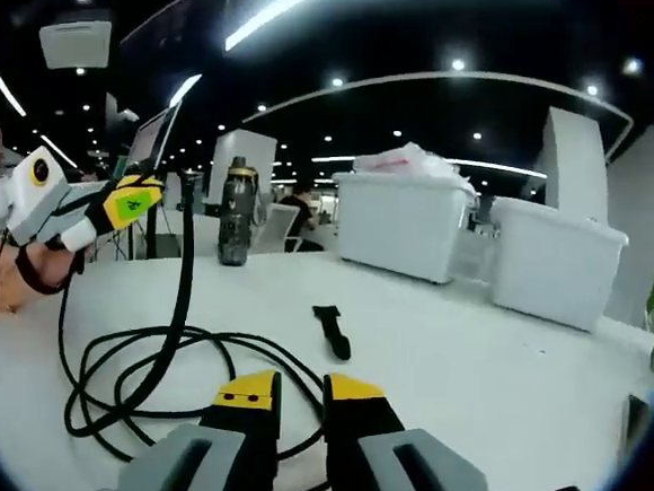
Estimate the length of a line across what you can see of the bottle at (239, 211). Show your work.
Physical size ≈ 7.2 cm
Edge pixels: (221, 209), (253, 213)
Size in pixels = √((253 - 221)² + (213 - 209)²) = 32 px
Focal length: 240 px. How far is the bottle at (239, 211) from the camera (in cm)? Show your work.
Depth = focal length × physical size / size in pixels = 240 × 7.2 / 32 = 54.0 cm
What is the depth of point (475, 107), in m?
2.30
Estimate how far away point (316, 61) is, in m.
2.38
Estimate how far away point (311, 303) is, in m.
0.37
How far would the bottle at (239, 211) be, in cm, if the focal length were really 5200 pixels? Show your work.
Depth = focal length × physical size / size in pixels = 5200 × 7.2 / 32 = 1170.0 cm
